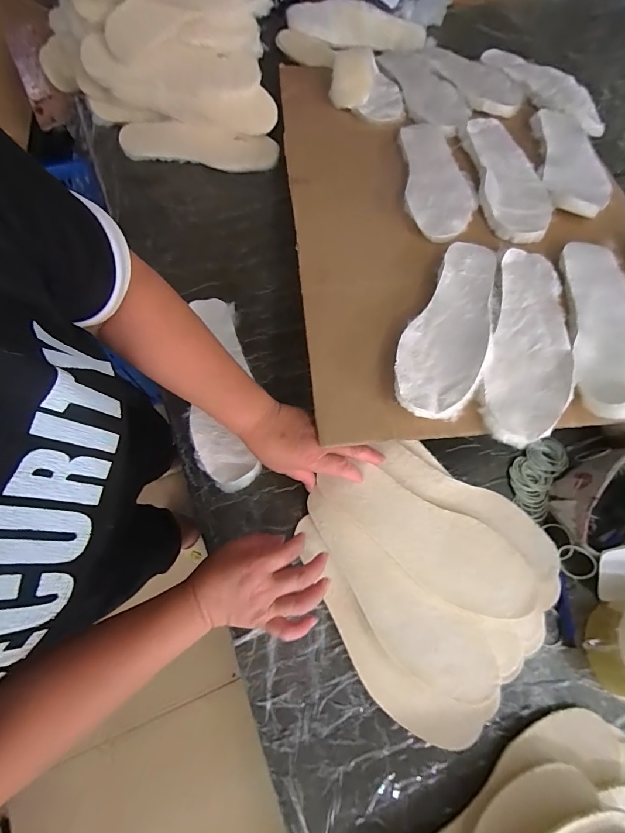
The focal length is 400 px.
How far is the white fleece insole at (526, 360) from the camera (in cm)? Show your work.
Edges: (548, 260), (517, 448)
Actual size ≈ 22.0 cm
Size in the image = sqrt((548 - 517)^2 + (448 - 260)^2) = 191 px
Depth = focal length * actual size / size in the image = 400 * 22.0 / 191 = 46.1 cm
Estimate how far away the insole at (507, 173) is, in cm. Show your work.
Edges: (485, 117), (530, 243)
Actual size ≈ 20.5 cm
Size in the image = sqrt((530 - 485)^2 + (243 - 117)^2) = 134 px
Depth = focal length * actual size / size in the image = 400 * 20.5 / 134 = 61.2 cm
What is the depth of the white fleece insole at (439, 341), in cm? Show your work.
Edges: (467, 243), (426, 418)
Actual size ≈ 21.6 cm
Size in the image = sqrt((467 - 426)^2 + (418 - 243)^2) = 180 px
Depth = focal length * actual size / size in the image = 400 * 21.6 / 180 = 48.0 cm
